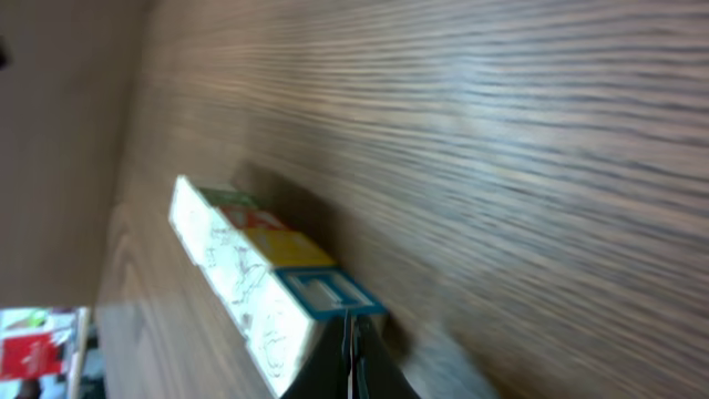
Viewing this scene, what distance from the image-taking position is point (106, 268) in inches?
22.31

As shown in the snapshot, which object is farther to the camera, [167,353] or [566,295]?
[167,353]

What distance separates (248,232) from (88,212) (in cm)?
59.3

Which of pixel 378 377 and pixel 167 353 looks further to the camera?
pixel 167 353

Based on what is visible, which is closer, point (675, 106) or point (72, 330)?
point (675, 106)

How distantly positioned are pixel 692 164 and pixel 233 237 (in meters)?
0.14

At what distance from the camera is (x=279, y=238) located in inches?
5.78

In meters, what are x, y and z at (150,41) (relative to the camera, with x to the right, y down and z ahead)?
(-0.277, -0.217, 0.491)

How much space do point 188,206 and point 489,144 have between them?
6.00 inches

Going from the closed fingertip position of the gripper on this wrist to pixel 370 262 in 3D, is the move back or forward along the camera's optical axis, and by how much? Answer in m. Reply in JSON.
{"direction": "forward", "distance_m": 0.031}

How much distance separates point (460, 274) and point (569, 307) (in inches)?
1.09

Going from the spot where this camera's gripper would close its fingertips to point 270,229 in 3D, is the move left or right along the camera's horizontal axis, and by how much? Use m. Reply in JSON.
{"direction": "left", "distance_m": 0.034}

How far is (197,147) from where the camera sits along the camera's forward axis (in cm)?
28.2

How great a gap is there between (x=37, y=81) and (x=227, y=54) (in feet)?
1.50

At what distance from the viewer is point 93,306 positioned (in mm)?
622

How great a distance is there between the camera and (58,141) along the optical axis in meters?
0.55

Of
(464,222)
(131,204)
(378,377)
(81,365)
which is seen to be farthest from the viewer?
(81,365)

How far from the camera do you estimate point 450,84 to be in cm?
10.8

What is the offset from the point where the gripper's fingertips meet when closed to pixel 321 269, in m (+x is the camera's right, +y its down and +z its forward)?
(-0.010, -0.009, 0.035)

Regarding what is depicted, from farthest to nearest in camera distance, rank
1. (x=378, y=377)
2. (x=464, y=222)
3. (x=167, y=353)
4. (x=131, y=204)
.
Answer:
1. (x=131, y=204)
2. (x=167, y=353)
3. (x=464, y=222)
4. (x=378, y=377)

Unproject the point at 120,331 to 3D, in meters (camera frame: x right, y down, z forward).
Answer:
(-0.286, 0.165, 0.441)

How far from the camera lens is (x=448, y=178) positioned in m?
0.10

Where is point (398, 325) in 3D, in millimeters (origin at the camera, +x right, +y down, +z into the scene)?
(15, 40, 114)

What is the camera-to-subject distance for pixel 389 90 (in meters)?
0.13

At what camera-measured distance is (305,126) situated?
0.547 feet

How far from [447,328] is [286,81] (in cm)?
14.2

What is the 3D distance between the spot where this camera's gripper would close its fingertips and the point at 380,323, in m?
0.02
